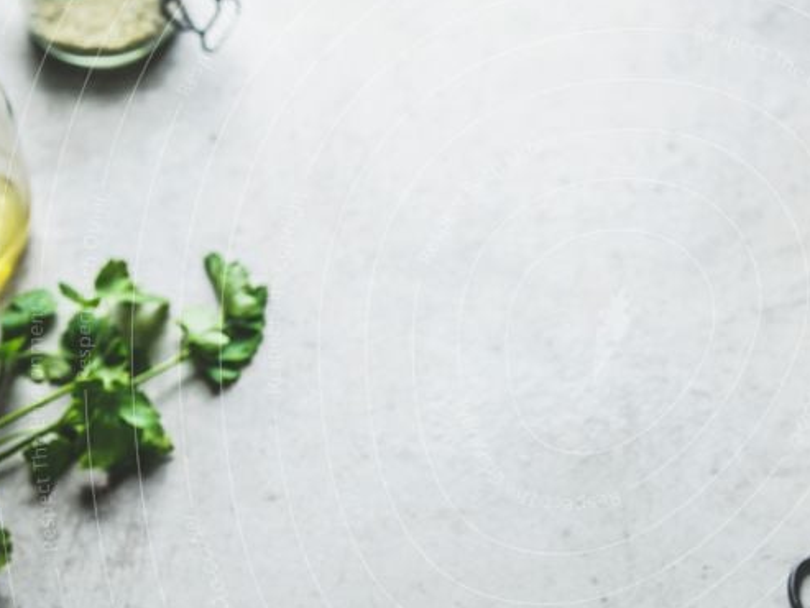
[request] How far is the green herb leaf near (227, 322) located from the spot at (429, 35) in meters?
[reply] 0.25
[request] How far does the green herb leaf near (227, 322) lie from the point of view of this shot in meters?
[reply] 1.38
[request] Not the pixel distance, the real one: how far is the spot at (746, 409) from the spot at (626, 556) in meters?
[reply] 0.12
[request] How far away from the viewer does the spot at (746, 409) sit in meters?
[reply] 1.36
[request] Judge whether the spot at (526, 258) lies more than 0.6 m away from the camera.
[reply] Yes.
